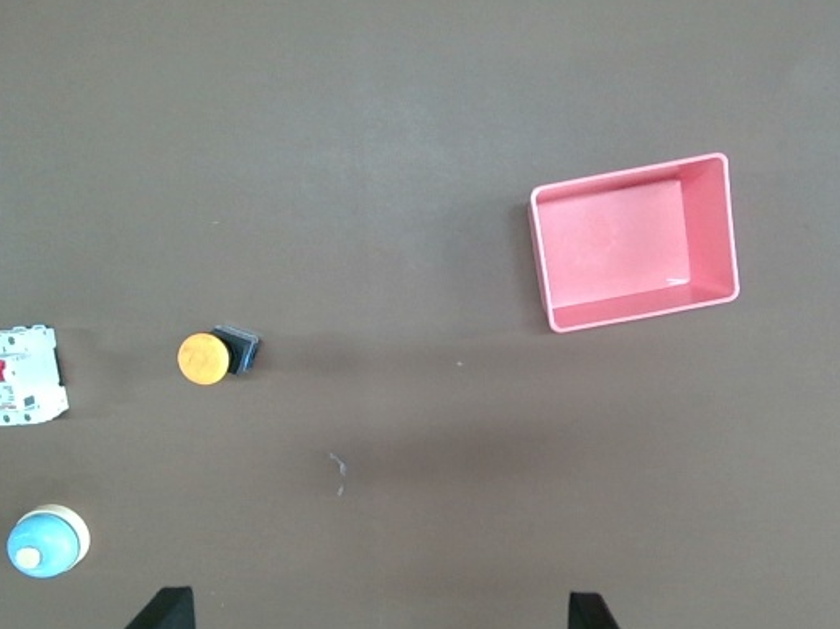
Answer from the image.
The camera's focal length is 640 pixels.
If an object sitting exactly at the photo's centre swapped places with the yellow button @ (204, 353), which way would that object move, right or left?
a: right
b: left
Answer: b: left
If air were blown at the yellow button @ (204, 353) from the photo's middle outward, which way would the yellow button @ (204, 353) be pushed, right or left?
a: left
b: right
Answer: a: left
